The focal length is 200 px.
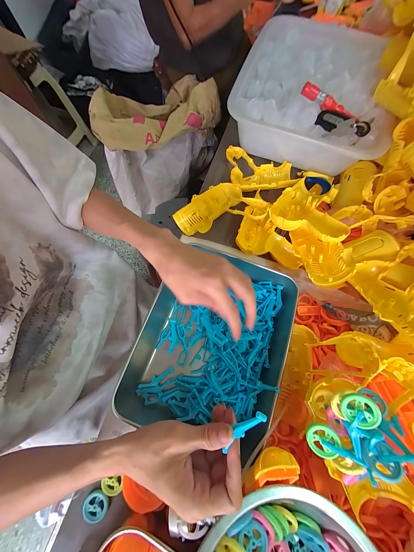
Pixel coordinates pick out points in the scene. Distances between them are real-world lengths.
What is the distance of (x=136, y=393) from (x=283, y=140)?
0.489m

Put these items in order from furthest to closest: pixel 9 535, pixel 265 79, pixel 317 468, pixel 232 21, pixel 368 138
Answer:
pixel 9 535, pixel 232 21, pixel 265 79, pixel 368 138, pixel 317 468

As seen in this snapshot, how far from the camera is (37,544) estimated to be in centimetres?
72.7

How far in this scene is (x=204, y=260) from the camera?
233 mm

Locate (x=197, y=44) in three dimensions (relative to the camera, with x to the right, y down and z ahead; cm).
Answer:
(-3.1, -74.6, 63.2)

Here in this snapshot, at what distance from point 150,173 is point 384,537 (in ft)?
3.003

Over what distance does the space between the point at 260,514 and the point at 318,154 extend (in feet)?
1.706

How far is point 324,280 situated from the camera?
0.963 ft

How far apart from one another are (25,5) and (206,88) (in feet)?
4.036

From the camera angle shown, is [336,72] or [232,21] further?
[232,21]

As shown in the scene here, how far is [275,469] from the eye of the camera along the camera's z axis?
0.595ft

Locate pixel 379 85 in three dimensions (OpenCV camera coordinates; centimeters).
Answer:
(29.6, -32.8, 33.8)

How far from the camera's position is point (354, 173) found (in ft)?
1.258

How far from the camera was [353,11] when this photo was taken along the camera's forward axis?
571 millimetres

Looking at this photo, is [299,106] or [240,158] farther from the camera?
[240,158]

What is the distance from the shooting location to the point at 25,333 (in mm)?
288

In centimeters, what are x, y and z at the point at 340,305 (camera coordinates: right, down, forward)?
(19.5, 4.3, 28.6)

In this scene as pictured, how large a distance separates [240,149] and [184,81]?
21.82 inches

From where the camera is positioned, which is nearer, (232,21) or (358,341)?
(358,341)

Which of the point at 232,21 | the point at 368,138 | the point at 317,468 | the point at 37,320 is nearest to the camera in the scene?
the point at 317,468

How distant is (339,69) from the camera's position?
368 millimetres

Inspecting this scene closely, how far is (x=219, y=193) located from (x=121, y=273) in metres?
0.268

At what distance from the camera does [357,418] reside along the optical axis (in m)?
0.183
